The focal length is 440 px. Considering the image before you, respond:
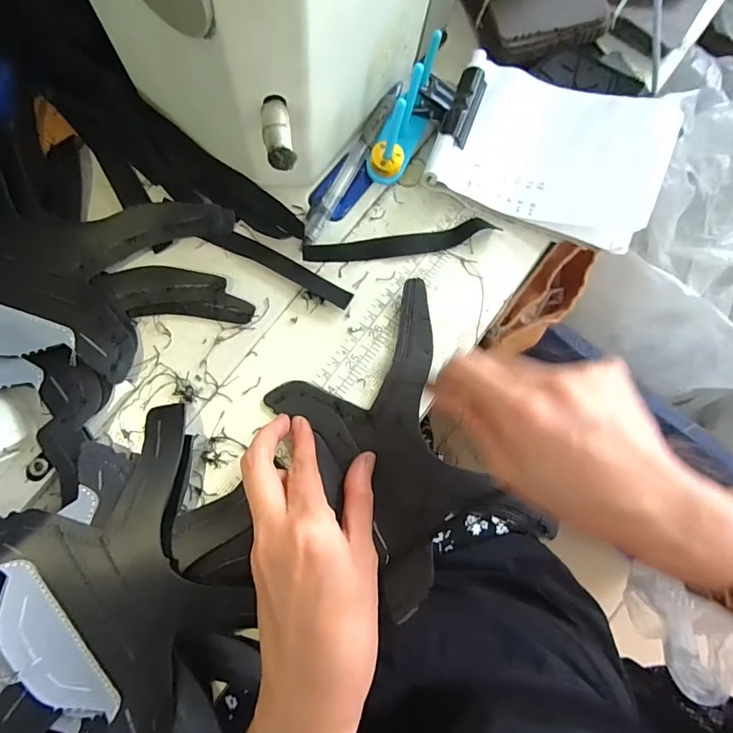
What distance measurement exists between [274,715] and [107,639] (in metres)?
0.10

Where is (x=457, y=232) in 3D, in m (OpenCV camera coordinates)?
(0.062, -0.092, 0.303)

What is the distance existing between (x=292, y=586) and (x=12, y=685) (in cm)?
15.4

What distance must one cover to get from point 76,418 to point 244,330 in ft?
0.35

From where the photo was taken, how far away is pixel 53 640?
21.8cm

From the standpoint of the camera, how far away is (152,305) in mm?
280

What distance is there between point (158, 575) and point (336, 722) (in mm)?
113

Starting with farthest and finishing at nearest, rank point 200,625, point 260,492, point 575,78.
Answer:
point 575,78, point 200,625, point 260,492

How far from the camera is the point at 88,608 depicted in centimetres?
22.3

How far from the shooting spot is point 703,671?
40.6cm

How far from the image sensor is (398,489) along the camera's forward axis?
26.2cm

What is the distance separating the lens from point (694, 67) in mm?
492

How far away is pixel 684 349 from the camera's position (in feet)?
1.39

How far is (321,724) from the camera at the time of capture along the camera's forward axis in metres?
0.19

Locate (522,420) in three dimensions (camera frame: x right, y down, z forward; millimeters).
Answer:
(68, 23, 195)

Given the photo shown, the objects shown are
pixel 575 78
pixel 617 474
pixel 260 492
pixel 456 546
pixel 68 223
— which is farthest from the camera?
pixel 456 546

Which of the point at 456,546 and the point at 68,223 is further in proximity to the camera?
the point at 456,546

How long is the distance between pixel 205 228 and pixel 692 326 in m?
0.42

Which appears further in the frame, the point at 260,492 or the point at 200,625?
the point at 200,625

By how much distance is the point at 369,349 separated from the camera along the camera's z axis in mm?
287

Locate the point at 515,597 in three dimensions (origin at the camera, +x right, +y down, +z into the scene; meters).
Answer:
(0.126, 0.196, 0.378)

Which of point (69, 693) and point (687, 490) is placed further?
point (69, 693)

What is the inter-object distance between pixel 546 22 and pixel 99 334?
371 mm
